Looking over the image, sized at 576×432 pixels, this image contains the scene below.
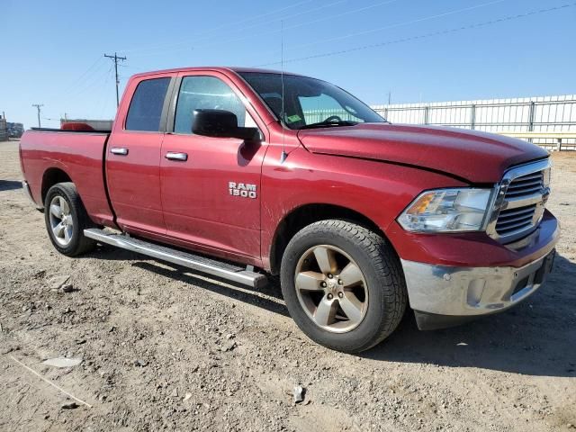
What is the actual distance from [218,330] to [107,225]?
6.90ft

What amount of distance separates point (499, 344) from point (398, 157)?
1501 mm

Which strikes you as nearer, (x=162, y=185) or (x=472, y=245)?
(x=472, y=245)

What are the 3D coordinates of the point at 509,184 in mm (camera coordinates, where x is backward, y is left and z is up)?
(-2748, -1280, 184)

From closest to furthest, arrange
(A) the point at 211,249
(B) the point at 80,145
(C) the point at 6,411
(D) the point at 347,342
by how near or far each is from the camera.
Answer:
(C) the point at 6,411 < (D) the point at 347,342 < (A) the point at 211,249 < (B) the point at 80,145

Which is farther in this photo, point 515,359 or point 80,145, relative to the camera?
point 80,145

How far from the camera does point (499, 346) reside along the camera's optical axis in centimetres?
320

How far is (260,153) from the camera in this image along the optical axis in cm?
339

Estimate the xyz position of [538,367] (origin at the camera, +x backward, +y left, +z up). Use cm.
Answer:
(-293, -154, -93)

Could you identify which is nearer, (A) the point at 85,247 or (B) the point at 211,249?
(B) the point at 211,249

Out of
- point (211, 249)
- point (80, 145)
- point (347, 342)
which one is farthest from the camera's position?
point (80, 145)

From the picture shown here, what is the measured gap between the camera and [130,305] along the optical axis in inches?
156

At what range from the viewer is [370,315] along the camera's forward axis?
2891mm

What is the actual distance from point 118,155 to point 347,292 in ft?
8.66

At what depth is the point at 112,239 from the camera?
4.56m

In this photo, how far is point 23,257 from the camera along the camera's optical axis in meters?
5.29

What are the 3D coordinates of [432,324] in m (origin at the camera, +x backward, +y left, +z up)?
(-2.81, -0.85, -0.64)

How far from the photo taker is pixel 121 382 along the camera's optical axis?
9.11 feet

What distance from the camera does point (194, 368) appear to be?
292cm

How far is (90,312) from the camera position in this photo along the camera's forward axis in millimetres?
3805

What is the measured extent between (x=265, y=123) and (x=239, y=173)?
41 cm

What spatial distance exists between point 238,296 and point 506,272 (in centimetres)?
224

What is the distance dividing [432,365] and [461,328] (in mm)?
618
